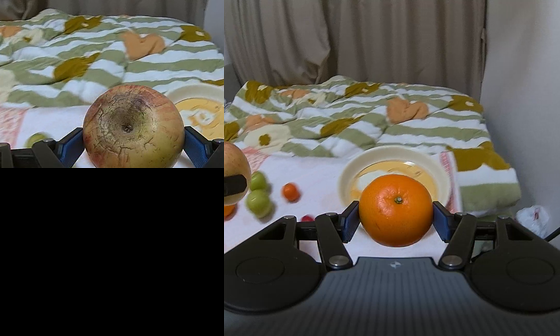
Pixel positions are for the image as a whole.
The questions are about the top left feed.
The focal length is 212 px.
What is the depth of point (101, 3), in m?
1.387
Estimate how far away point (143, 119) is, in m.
0.124
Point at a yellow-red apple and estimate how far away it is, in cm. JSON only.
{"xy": [133, 135], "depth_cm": 12.0}
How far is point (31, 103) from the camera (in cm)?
64.9
